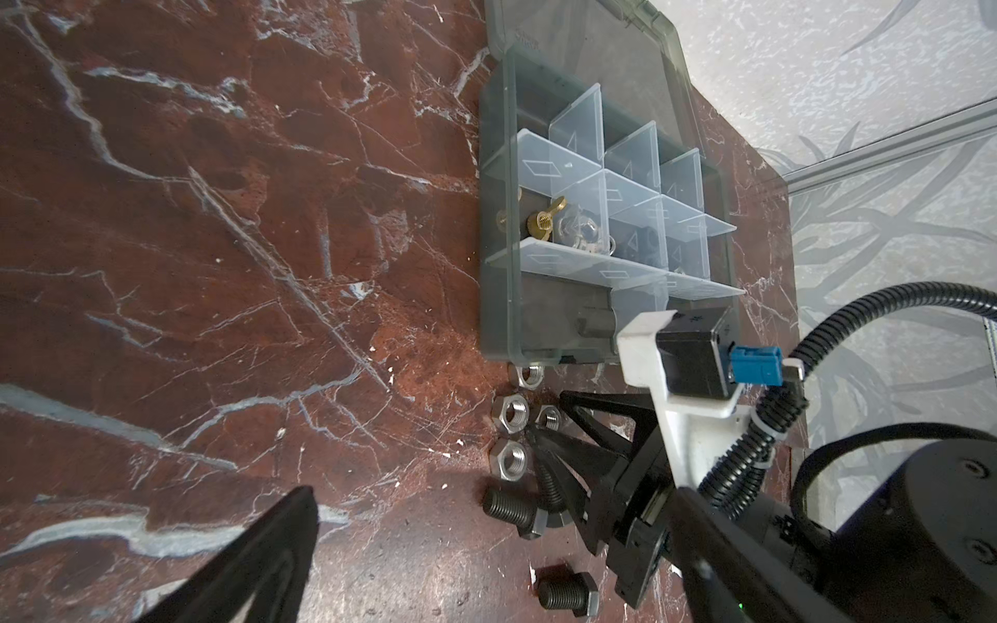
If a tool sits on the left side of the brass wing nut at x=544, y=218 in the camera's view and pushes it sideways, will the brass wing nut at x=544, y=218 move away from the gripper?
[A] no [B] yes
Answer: [B] yes
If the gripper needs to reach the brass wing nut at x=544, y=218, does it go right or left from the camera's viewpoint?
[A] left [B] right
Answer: [B] right
